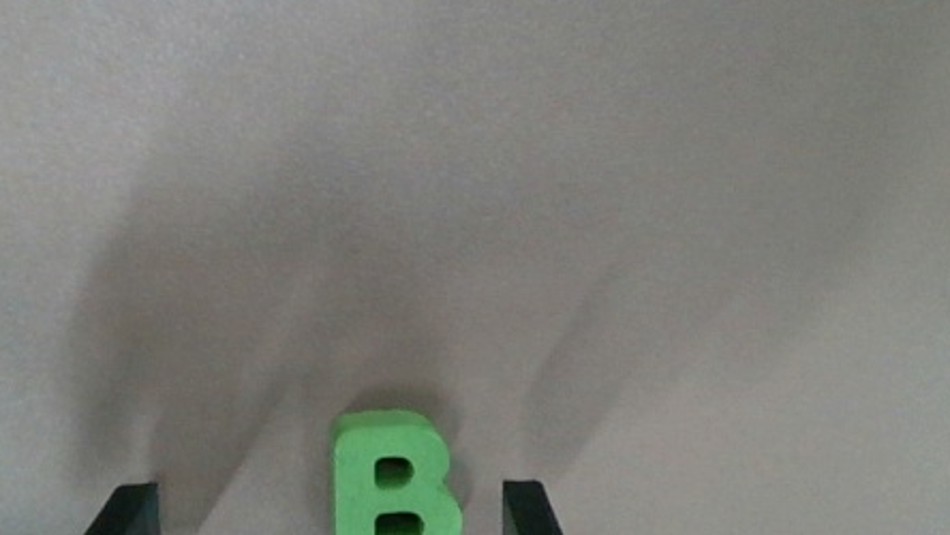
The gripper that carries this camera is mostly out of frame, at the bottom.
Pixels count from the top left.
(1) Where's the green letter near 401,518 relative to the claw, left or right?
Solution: It's right for the green letter near 401,518.
